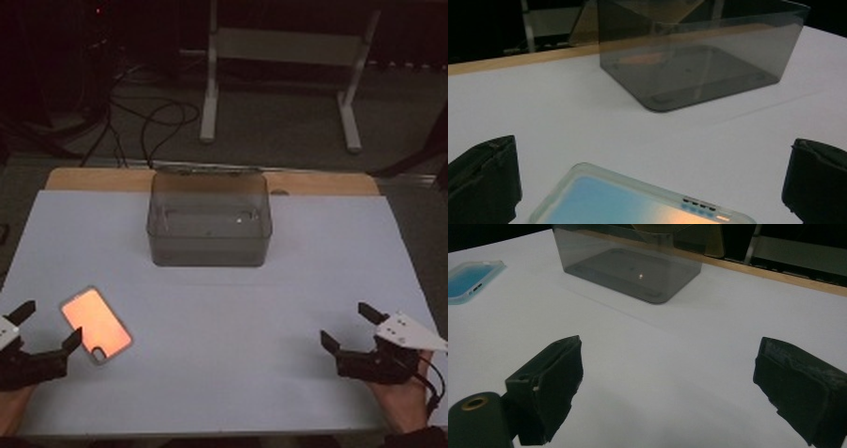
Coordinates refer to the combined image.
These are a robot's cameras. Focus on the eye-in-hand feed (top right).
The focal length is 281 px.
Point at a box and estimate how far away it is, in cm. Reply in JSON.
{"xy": [700, 45], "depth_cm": 28.8}
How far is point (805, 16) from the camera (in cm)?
34.0
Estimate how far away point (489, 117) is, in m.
0.303
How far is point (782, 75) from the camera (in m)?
0.389
